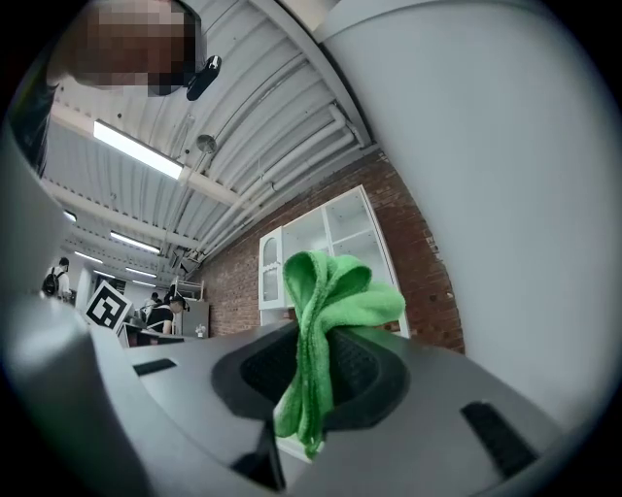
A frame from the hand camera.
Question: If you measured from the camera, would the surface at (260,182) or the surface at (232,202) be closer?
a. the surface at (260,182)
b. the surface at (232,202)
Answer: a. the surface at (260,182)

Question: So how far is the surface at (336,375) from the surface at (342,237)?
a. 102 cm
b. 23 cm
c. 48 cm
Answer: a. 102 cm

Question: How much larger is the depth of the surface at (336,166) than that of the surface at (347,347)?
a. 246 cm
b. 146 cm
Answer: b. 146 cm

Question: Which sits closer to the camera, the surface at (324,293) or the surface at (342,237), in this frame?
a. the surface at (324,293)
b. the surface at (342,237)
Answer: a. the surface at (324,293)

